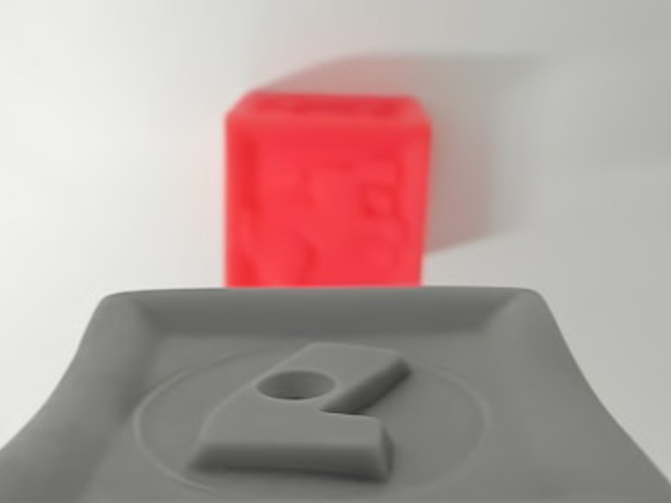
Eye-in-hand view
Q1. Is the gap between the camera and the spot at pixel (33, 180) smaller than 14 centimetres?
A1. nope

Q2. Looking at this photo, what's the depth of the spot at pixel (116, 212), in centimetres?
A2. 29.7 centimetres

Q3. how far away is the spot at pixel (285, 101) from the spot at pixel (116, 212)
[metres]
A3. 0.069 metres

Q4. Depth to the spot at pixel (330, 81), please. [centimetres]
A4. 28.5 centimetres

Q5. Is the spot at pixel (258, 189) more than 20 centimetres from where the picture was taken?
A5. yep

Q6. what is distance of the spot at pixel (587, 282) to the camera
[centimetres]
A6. 30.1 centimetres

